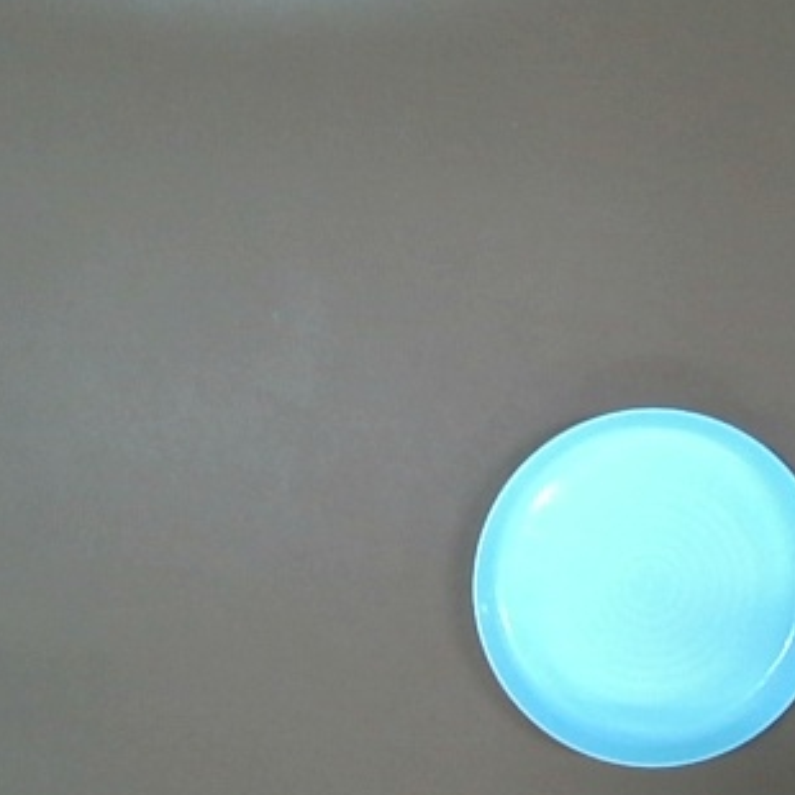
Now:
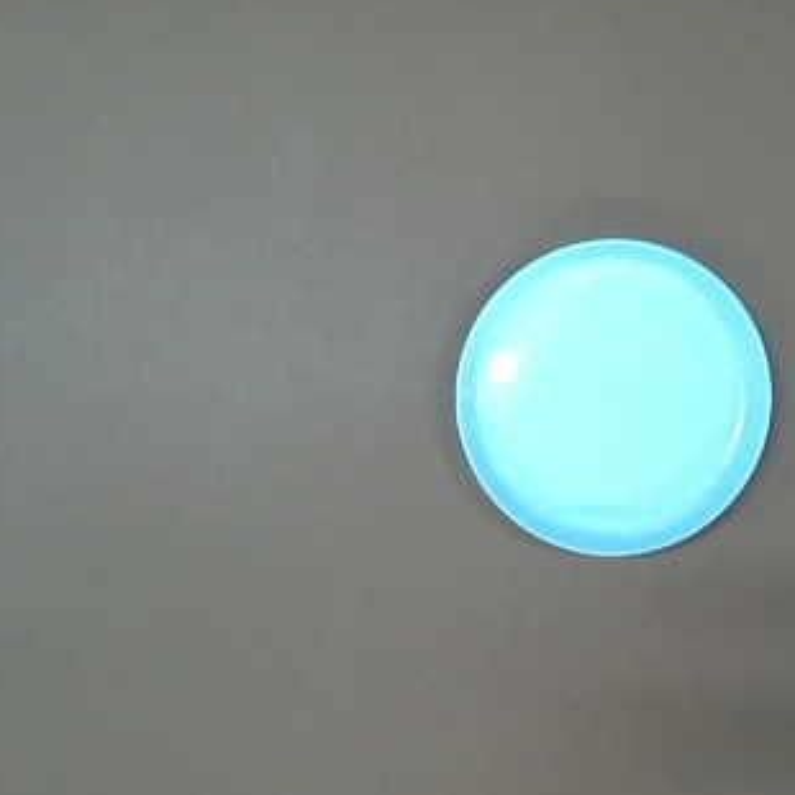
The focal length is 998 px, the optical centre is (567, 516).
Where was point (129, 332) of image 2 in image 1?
[110, 497]
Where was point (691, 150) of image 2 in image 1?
[740, 305]
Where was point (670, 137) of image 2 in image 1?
[717, 291]
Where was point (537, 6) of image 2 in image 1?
[571, 148]
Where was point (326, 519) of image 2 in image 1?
[324, 712]
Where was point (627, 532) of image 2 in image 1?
[665, 735]
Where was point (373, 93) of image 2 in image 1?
[388, 240]
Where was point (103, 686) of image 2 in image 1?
out of view
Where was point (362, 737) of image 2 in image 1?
out of view
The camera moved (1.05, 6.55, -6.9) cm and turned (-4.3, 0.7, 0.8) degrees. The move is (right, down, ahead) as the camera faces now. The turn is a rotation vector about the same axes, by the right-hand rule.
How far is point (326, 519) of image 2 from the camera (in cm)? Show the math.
Match in image 1: (324, 712)
Lens distortion: small
Corrected for the turn = (324, 712) rotated by (4.3, -0.7, -0.8) degrees = (316, 639)
Parallax in y = 639 - 519 = 120 px
Pixels from centre = 639 - 516 = 123 px
Depth = (focal length × move down - pixels from centre × move ahead) / parallax = (998 × 6.55 - 123 × (-6.9)) / 120 = (6536.9 - (-848.7)) / 120 = 7385.6 / 120 = 61.5 cm
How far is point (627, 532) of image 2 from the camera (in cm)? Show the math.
Match in image 1: (665, 735)
Lens distortion: small
Corrected for the turn = (665, 735) rotated by (4.3, -0.7, -0.8) degrees = (654, 656)
Parallax in y = 656 - 532 = 124 px
Pixels from centre = 656 - 516 = 140 px
Depth = (focal length × move down - pixels from centre × move ahead) / parallax = (998 × 6.55 - 140 × (-6.9)) / 124 = (6536.9 - (-966)) / 124 = 7502.9 / 124 = 60.5 cm
